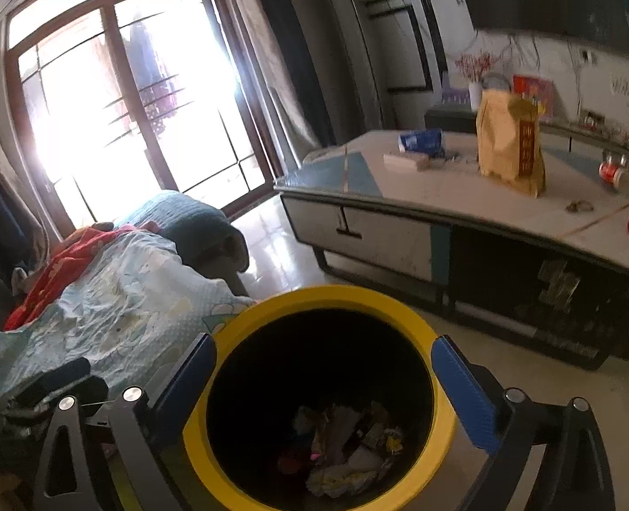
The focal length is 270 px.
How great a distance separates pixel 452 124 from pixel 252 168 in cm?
156.0

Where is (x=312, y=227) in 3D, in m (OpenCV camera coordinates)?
(-0.008, -0.105, 1.003)

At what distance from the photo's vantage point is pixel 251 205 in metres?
2.160

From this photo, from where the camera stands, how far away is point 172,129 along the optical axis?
160.4 cm

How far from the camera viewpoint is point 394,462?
261mm

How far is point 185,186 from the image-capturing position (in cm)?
181.2

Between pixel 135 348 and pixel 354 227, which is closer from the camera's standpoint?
pixel 135 348

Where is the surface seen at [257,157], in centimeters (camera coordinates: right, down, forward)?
(-46.7, -79.9, 209.0)

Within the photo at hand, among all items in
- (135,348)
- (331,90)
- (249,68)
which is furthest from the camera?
(331,90)

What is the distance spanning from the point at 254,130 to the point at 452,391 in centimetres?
223.5

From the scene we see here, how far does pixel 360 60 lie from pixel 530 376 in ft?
7.404

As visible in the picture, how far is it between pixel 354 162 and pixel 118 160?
158.3cm

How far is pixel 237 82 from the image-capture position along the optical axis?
5.669 feet

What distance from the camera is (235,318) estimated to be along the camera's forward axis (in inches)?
12.42

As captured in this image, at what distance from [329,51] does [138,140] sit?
163.1cm

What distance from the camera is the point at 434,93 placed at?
1770 millimetres

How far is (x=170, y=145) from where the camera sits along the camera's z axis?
163.6 centimetres

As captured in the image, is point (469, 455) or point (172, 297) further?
point (469, 455)

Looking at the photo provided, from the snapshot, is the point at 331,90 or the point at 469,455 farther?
the point at 331,90

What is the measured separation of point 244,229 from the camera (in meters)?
1.862

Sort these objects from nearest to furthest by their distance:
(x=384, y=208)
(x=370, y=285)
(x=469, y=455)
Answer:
(x=469, y=455)
(x=384, y=208)
(x=370, y=285)

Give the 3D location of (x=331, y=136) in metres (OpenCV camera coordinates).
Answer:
(0.129, -0.979, 2.075)

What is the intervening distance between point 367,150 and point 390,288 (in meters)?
0.570
